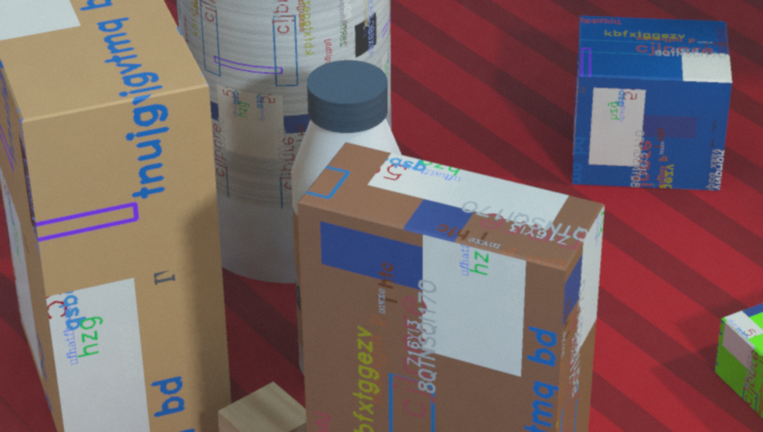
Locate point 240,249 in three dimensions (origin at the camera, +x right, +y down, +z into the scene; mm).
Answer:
(-60, 14, 857)

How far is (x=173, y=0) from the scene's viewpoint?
1.055 meters

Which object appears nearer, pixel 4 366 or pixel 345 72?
pixel 345 72

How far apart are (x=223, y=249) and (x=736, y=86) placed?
28.1 cm

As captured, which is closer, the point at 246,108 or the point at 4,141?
the point at 4,141

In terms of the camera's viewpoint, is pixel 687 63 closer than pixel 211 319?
No

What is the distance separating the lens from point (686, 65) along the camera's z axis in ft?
2.912

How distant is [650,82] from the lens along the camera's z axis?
2.890ft

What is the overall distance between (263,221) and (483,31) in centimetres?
23.2

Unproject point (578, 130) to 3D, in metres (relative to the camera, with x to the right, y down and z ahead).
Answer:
(0.088, -0.038, 0.899)

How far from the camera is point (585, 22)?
91.7 cm

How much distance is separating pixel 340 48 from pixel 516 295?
0.210 metres

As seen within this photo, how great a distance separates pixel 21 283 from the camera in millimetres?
803

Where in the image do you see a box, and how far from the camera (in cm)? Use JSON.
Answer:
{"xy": [650, 103], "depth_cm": 88.7}

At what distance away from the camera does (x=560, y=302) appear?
614 mm

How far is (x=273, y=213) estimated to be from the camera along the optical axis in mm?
840

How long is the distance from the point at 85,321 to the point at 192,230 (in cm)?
5.2

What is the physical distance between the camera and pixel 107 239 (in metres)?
0.713
